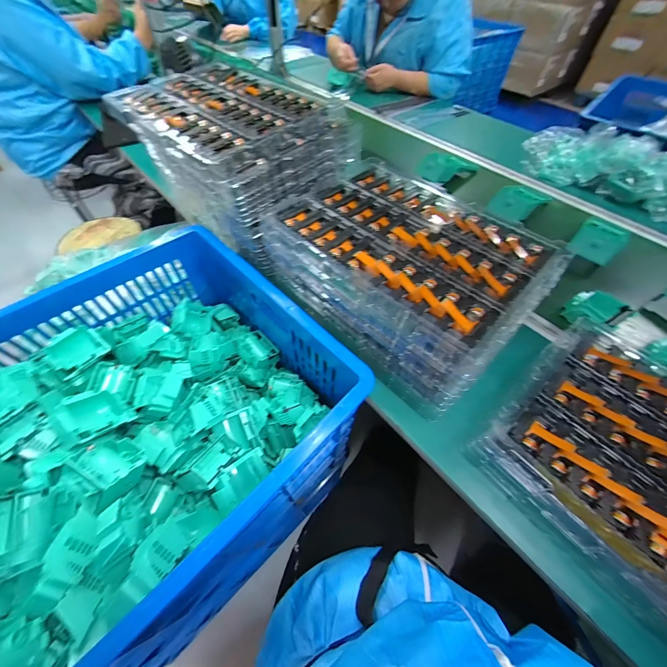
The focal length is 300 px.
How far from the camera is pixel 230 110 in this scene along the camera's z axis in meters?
0.533

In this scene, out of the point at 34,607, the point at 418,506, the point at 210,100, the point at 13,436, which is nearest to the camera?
the point at 34,607

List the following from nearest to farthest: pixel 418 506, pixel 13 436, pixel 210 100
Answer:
pixel 13 436
pixel 210 100
pixel 418 506

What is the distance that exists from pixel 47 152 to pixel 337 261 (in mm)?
1553

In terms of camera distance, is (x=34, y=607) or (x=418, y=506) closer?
(x=34, y=607)

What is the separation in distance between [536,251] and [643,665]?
1.525 feet

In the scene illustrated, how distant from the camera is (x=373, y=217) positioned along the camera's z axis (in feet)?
1.551

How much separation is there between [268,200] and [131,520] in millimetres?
482

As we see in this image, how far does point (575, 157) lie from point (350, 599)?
116.3cm

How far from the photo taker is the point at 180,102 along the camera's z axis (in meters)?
0.567

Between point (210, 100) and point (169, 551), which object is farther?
point (210, 100)

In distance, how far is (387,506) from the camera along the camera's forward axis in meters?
0.586

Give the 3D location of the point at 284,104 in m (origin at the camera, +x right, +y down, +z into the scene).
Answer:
(-0.090, -0.421, 0.544)

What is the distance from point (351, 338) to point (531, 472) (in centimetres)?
27.7

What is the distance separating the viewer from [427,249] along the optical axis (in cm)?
42.0

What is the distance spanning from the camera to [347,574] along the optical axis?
1.257ft

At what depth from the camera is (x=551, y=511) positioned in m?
0.329

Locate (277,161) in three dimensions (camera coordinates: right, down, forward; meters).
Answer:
(-0.090, -0.277, 0.476)

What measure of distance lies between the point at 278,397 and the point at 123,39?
59.95 inches

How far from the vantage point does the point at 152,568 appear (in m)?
0.298

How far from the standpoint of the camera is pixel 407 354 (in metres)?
0.381

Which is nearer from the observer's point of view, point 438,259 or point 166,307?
point 438,259

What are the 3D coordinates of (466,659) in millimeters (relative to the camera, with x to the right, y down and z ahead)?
(94, 230, 209)
